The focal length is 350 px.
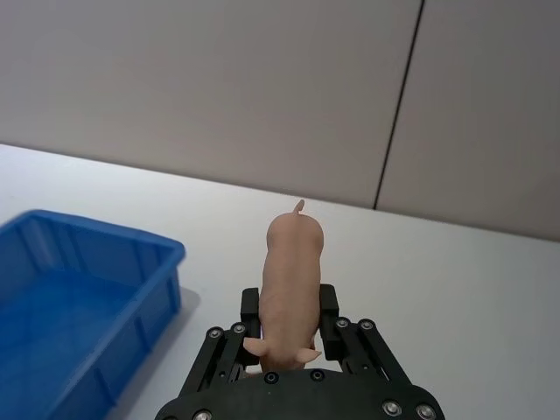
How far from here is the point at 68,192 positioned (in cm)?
50.4

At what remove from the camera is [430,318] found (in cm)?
34.9

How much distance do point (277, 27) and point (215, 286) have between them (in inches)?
12.46

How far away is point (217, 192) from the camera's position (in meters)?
0.528

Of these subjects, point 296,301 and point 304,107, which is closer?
point 296,301

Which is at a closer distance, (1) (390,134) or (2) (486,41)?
(2) (486,41)

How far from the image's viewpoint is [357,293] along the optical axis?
37.1 centimetres

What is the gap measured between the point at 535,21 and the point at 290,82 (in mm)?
269

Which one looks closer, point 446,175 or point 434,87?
point 434,87

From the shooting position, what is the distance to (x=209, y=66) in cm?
46.7

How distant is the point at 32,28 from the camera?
0.499 metres

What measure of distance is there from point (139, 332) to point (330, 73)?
36.0 centimetres

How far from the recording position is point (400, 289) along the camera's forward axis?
381 millimetres

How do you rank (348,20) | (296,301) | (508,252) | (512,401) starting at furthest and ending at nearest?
1. (508,252)
2. (348,20)
3. (512,401)
4. (296,301)

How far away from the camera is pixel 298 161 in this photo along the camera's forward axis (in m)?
0.514

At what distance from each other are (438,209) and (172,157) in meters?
0.422

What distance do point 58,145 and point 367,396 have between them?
68.4 cm

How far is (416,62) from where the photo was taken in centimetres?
40.3

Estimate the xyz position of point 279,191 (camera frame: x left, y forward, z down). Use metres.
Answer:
(-0.002, 0.551, -0.031)

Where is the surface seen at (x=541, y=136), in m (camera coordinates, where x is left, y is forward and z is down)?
(-0.316, 0.411, -0.088)

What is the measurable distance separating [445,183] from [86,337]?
463 mm

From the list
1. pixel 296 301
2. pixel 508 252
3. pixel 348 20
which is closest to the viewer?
pixel 296 301

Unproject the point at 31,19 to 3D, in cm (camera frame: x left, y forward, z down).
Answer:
(35.6, 49.3, -27.5)
